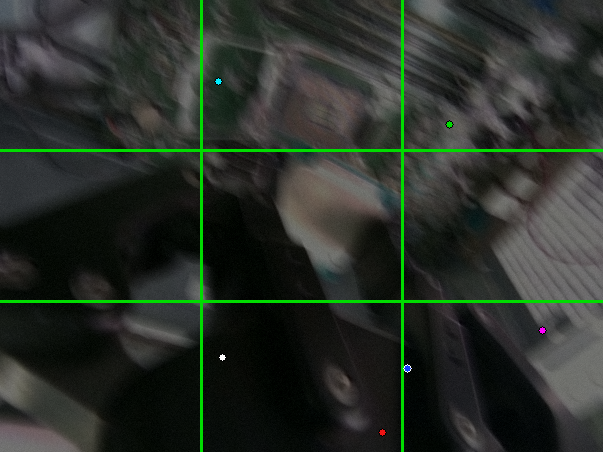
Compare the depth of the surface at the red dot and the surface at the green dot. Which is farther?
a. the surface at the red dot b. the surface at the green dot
b
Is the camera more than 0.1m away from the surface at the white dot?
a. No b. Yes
a
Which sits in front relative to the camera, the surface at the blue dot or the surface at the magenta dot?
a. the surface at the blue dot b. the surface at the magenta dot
a
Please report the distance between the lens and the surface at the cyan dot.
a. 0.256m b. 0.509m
a
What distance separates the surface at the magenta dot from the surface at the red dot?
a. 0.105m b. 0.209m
b
